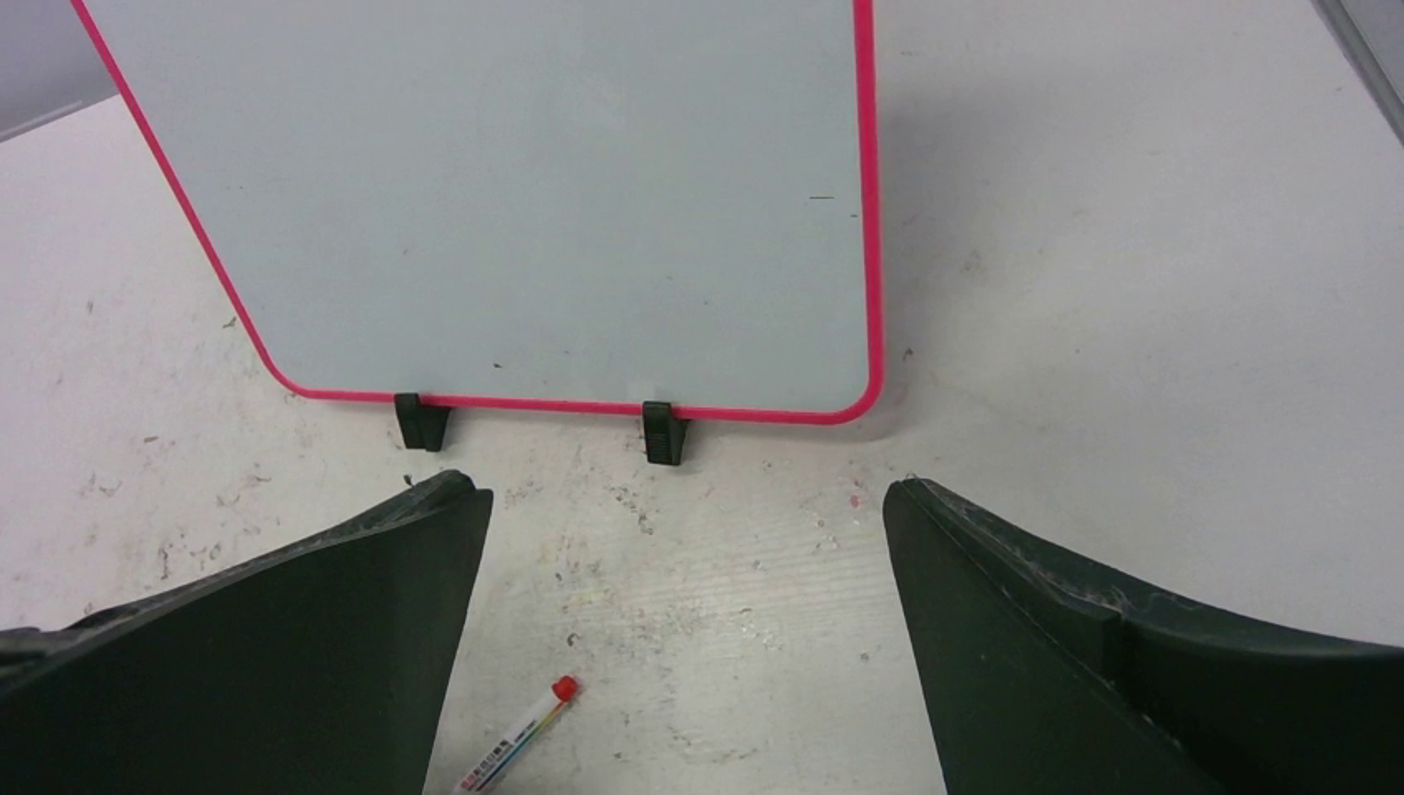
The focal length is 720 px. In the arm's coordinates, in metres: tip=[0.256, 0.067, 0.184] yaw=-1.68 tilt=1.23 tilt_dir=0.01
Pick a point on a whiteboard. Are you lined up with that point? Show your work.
Whiteboard: at (528, 197)
Spot straight below the gripper: (819, 572)
Offset right in the image ≈ -0.098 m
Offset up in the image ≈ 0.146 m
Image right, in the arm's axes = (cos(yaw), sin(yaw)) = (cos(-1.68), sin(-1.68)) = (-0.109, -0.994)
Image up, in the arm's axes = (-sin(yaw), cos(yaw)) = (0.994, -0.109)
Move = offset right · image right + offset up · image up = -0.098 · (-0.109, -0.994) + 0.146 · (0.994, -0.109) = (0.156, 0.081) m
Target = tip + move = (0.256, 0.067) + (0.156, 0.081) = (0.412, 0.148) m
Length of the move = √(0.156² + 0.081²) = 0.176 m
Lined up (within 0.02 m)? 0.176 ≥ 0.02, so no
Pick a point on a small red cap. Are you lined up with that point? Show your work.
Small red cap: at (568, 686)
Spot straight below the gripper: (819, 572)
Offset right in the image ≈ -0.118 m
Offset up in the image ≈ -0.048 m
Image right, in the arm's axes = (cos(yaw), sin(yaw)) = (cos(-1.68), sin(-1.68)) = (-0.109, -0.994)
Image up, in the arm's axes = (-sin(yaw), cos(yaw)) = (0.994, -0.109)
Move = offset right · image right + offset up · image up = -0.118 · (-0.109, -0.994) + (-0.048) · (0.994, -0.109) = (-0.035, 0.123) m
Target = tip + move = (0.256, 0.067) + (-0.035, 0.123) = (0.221, 0.190) m
Length of the move = √((-0.035)² + 0.123²) = 0.128 m
Lined up (within 0.02 m)? 0.128 ≥ 0.02, so no
